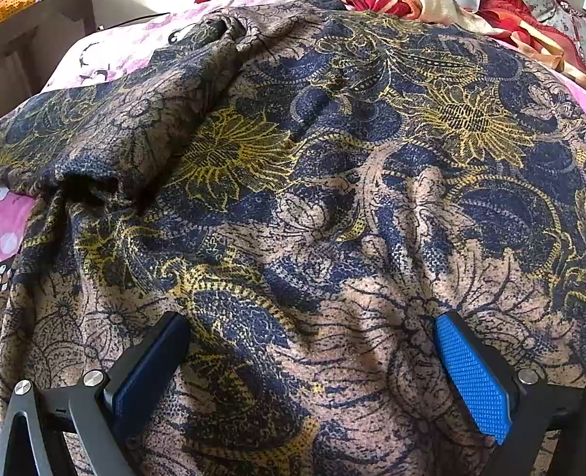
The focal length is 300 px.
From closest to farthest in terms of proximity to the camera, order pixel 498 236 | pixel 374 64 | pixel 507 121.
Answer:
pixel 498 236 → pixel 507 121 → pixel 374 64

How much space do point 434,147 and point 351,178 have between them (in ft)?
0.18

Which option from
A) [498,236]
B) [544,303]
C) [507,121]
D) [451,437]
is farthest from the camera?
[507,121]

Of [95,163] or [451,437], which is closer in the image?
[451,437]

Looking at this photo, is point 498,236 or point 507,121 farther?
point 507,121

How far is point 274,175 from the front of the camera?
149 mm

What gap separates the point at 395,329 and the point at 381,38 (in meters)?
0.22

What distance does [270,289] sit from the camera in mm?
109

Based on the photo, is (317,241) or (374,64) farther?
(374,64)

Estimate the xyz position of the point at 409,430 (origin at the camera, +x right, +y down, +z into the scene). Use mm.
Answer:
(32, 55, 67)

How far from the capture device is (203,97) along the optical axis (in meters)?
0.17

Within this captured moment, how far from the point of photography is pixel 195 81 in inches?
6.07

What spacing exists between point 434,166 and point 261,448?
0.15 m

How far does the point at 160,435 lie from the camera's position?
0.08 m

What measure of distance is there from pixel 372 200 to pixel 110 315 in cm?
13.0

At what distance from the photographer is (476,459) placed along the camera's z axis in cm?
6.5

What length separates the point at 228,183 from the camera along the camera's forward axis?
146 mm

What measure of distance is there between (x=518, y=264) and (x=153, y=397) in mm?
158

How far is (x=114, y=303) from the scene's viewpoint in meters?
0.11

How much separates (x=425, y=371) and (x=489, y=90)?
20.4cm

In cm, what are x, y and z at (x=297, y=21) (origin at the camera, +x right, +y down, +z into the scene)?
(0.0, -18.4, 20.6)

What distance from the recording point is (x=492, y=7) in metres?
0.50

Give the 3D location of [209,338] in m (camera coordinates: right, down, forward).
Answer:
(-0.030, 0.036, 0.099)
